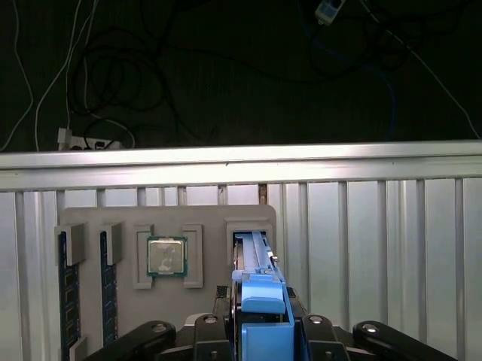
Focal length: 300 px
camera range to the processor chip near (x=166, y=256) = 274 mm
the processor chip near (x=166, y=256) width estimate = 36 mm
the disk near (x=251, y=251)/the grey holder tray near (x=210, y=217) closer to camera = the disk
